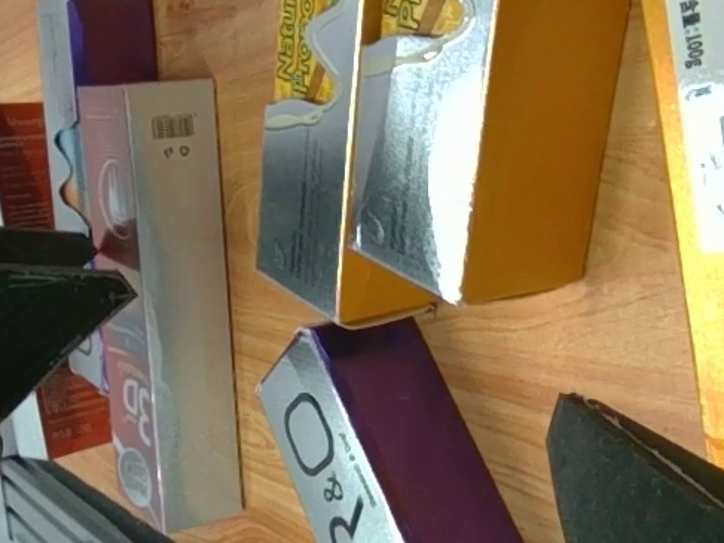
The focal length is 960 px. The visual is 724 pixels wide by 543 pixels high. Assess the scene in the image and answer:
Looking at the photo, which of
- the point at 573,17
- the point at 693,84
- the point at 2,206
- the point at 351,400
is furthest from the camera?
the point at 2,206

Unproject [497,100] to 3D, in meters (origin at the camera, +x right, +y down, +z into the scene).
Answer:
(0.029, -0.037, 0.214)

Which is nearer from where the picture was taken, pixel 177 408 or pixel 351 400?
pixel 351 400

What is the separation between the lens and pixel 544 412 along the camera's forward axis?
0.886 ft

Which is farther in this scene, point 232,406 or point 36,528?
point 36,528

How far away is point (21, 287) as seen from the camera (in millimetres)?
322

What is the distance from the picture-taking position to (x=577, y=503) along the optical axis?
13.6cm

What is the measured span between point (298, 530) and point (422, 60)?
0.770ft

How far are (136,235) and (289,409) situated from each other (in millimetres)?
125

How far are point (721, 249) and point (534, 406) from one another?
0.11 meters

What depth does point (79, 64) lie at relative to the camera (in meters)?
0.42

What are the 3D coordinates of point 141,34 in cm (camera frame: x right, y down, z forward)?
(-10.1, -10.8, 43.2)

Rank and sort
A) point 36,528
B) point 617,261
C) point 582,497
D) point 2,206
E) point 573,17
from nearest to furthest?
point 582,497, point 573,17, point 617,261, point 2,206, point 36,528

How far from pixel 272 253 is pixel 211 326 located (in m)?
0.12

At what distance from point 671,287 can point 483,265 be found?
44mm

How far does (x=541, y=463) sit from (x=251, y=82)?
0.19 m

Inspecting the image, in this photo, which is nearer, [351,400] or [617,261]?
[617,261]

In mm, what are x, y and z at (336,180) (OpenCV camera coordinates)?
(-7, -25, 264)

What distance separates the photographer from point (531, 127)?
22.2 cm

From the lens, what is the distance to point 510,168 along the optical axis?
223mm

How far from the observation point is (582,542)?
0.13 meters

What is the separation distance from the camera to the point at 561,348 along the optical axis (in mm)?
262

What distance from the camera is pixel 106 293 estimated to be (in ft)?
1.11
